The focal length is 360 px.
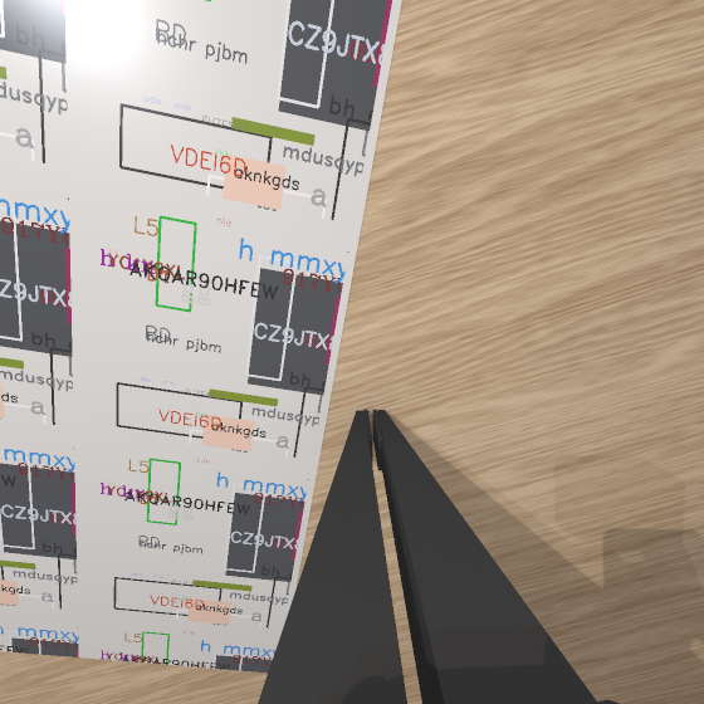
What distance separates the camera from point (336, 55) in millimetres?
112

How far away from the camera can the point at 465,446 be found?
15.2cm

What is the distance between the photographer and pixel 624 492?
162 millimetres

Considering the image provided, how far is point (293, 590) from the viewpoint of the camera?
0.168m

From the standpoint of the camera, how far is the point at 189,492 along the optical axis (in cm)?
15.2

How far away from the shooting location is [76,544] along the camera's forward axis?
15.6cm

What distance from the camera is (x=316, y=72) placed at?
11.3 centimetres

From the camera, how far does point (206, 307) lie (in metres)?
0.131

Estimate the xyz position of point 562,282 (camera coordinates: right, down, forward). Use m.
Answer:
(0.078, -0.026, 0.135)

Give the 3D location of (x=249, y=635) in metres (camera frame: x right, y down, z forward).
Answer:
(-0.049, 0.136, 0.175)

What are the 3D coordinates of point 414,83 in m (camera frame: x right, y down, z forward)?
(0.020, -0.085, 0.115)

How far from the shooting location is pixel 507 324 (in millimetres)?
138
